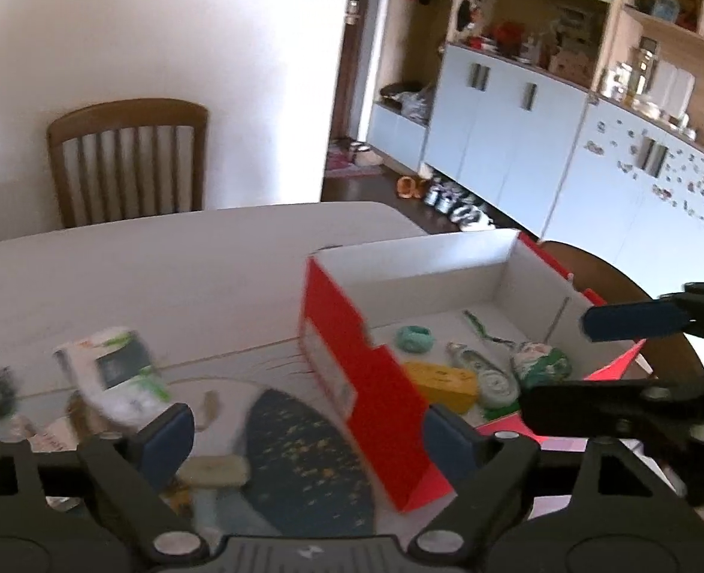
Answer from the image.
- camera-nearest of the yellow block at x=440, y=383 and the bench at x=127, y=114: the yellow block
- camera-nearest of the smooth pale tabletop at x=133, y=276 and the red box at x=362, y=383: the red box
- camera-nearest of the spot at pixel x=63, y=141 and the spot at pixel x=581, y=69: the spot at pixel x=63, y=141
- camera-nearest of the spot at pixel x=504, y=72 and the spot at pixel x=662, y=375: the spot at pixel x=662, y=375
- camera-nearest of the spot at pixel x=632, y=125 and the spot at pixel x=145, y=10: the spot at pixel x=145, y=10
